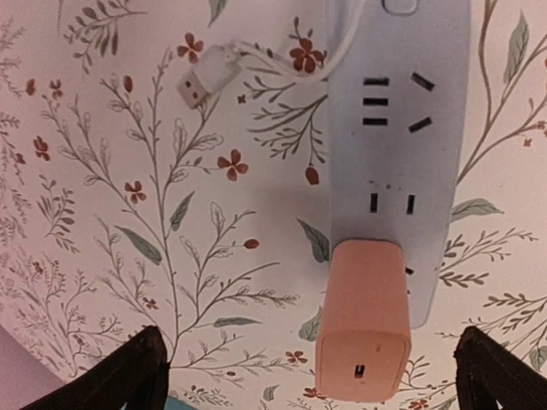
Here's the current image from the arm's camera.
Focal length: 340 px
Image-space vertical direction needed to move the white power strip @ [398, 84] onto the salmon-coloured plug: up or down?
down
From the camera's view, is the white power strip to the left of my hand? True or false?
False.
Along the horizontal axis, does the salmon-coloured plug sit right of the gripper? True or false?
True.
